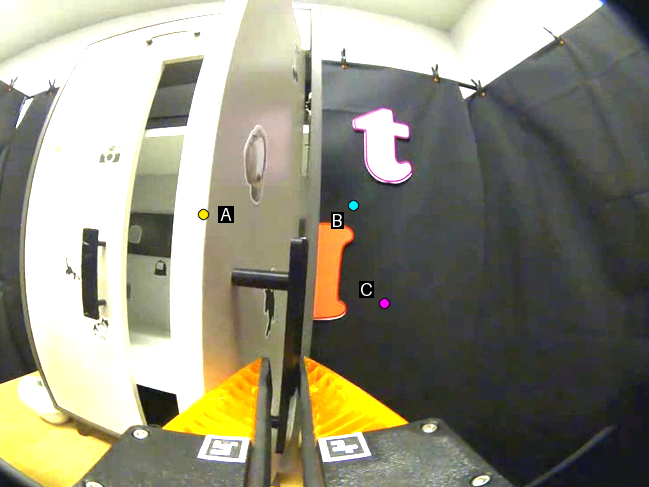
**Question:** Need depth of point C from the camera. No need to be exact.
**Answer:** 83 centimeters.

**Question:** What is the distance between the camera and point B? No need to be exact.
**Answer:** 85 centimeters.

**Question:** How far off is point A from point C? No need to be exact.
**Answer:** 78 centimeters.

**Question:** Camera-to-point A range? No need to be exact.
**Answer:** 12 centimeters.

